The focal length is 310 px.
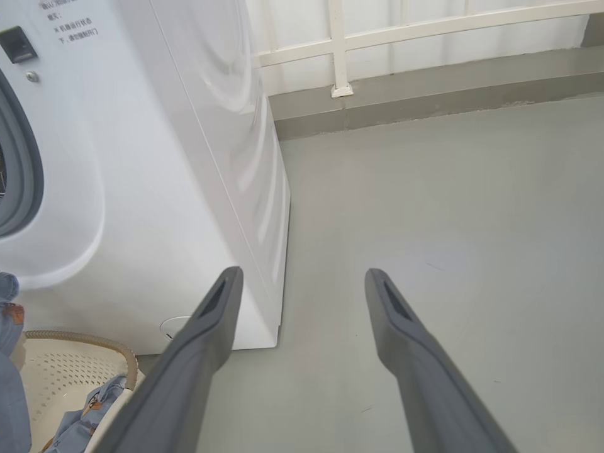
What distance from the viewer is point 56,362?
0.465 m

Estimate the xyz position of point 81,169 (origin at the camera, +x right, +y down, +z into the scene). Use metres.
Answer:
(-0.206, -0.053, 0.279)

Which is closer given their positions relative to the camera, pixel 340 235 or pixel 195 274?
pixel 195 274

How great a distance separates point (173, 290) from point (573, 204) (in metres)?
0.734

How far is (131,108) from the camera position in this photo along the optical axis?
22.2cm

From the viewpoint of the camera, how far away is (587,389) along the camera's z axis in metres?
0.377

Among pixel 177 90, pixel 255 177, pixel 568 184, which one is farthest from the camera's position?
pixel 568 184

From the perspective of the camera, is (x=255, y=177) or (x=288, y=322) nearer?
(x=255, y=177)

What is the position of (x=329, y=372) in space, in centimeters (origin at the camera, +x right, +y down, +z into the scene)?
(4.1, 21.4, 45.4)

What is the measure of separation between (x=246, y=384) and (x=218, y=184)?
31.8 centimetres

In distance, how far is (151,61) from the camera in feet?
0.702

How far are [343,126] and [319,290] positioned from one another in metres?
0.588

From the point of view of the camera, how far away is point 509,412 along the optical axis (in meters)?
0.377

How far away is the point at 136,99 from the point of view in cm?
21.8

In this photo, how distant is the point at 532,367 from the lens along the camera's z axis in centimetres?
40.9

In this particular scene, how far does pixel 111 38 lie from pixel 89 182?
149 millimetres

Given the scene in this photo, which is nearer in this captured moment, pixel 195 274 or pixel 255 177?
pixel 195 274

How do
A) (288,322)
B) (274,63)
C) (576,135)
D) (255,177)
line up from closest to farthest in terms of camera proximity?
1. (255,177)
2. (288,322)
3. (576,135)
4. (274,63)

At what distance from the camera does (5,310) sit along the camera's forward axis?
0.304 meters

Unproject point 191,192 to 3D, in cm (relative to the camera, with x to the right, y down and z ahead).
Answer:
(-9.9, -3.1, 27.5)

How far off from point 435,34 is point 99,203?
0.966m

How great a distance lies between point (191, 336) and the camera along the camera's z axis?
0.068 m

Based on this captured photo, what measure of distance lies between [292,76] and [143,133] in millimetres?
865
